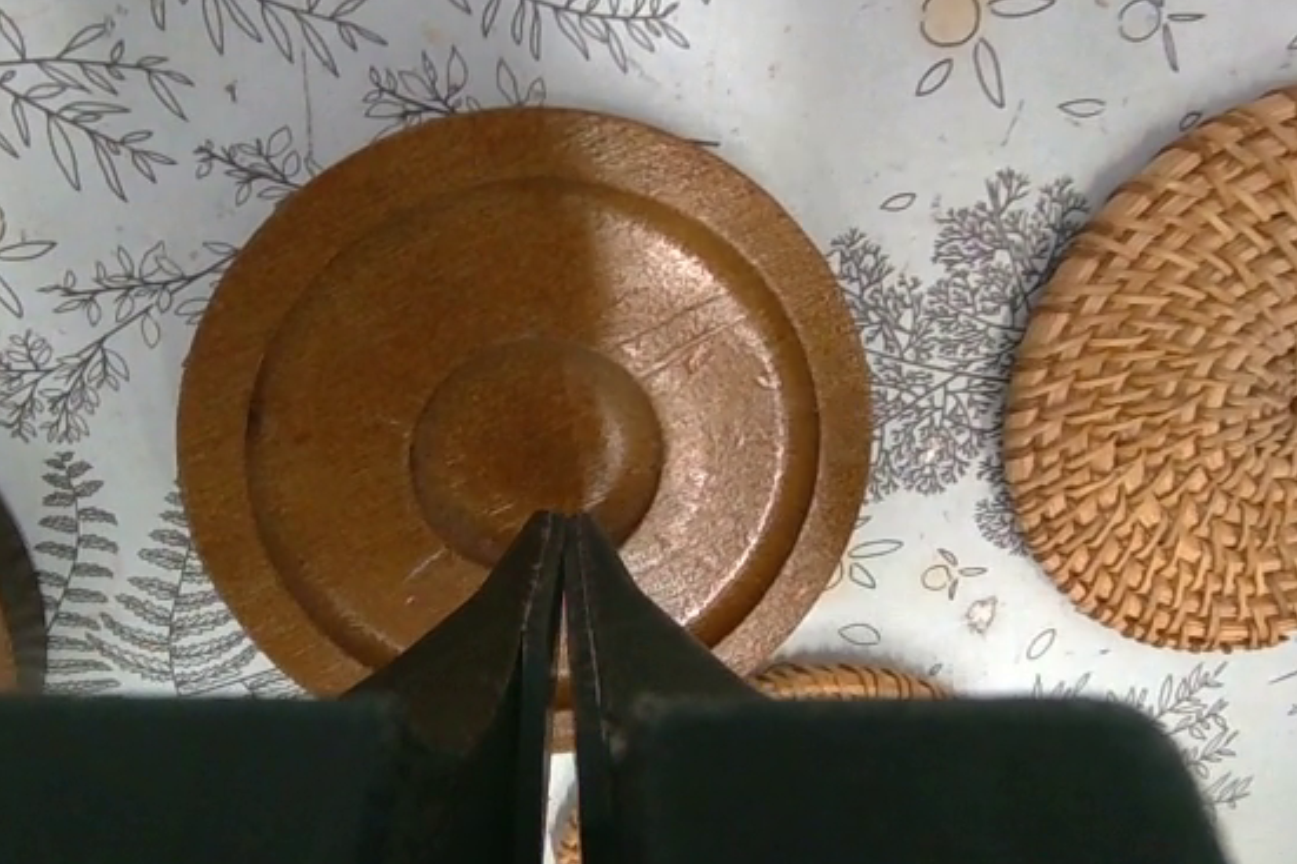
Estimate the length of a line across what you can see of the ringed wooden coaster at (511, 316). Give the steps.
Physical size ≈ 10.6 cm
Edges: (179, 417), (865, 374)
Size in the image = √((865 − 179)² + (417 − 374)²) = 687 px
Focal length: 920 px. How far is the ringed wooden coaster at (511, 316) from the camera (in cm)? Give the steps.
Depth = focal length × physical size ÷ size in the image = 920 × 10.6 ÷ 687 = 14.2 cm
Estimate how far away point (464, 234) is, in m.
0.133
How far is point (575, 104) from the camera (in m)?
0.137
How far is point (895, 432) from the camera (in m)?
0.161
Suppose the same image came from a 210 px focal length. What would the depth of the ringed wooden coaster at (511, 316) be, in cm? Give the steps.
Depth = focal length × physical size ÷ size in the image = 210 × 10.6 ÷ 687 = 3.2 cm
